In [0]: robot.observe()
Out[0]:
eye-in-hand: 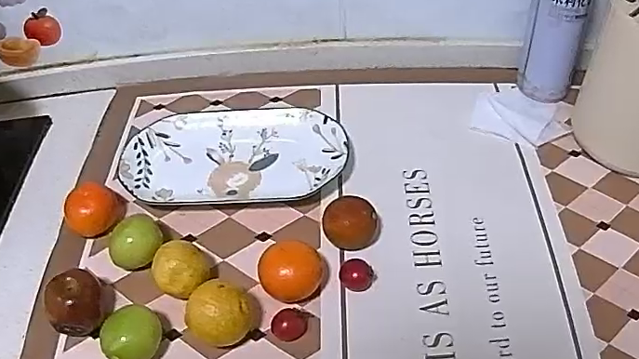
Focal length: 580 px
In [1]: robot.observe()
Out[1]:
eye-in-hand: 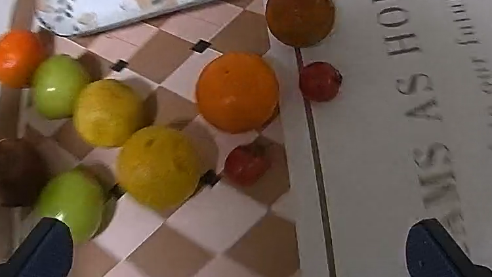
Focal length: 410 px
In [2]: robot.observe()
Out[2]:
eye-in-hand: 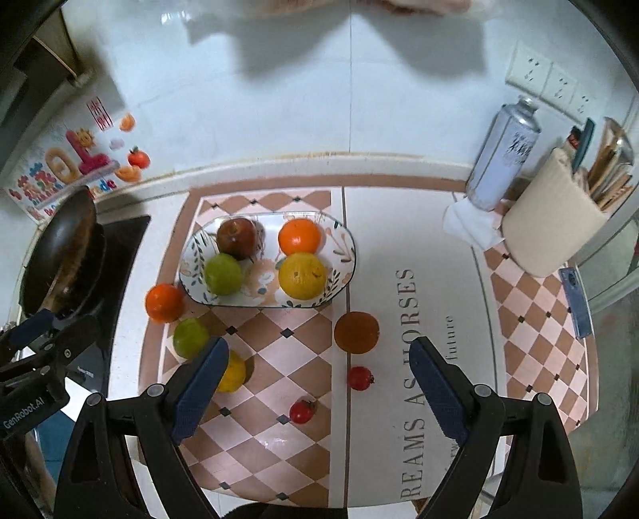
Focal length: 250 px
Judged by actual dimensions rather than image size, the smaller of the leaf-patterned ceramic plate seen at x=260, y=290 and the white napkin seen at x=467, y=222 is the white napkin.
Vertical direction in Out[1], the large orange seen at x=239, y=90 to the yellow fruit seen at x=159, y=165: down.
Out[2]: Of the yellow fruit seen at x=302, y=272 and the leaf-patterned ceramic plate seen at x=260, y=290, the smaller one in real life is the yellow fruit.
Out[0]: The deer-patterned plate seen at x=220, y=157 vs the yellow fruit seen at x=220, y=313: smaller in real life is the yellow fruit.
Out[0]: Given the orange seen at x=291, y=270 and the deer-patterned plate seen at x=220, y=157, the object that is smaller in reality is the orange.
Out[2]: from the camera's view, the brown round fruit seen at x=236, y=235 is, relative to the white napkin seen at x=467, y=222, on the left.
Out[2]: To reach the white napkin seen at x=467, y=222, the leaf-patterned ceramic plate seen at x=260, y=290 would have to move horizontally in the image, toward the right.
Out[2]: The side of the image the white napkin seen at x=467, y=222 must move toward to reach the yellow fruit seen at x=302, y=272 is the left.
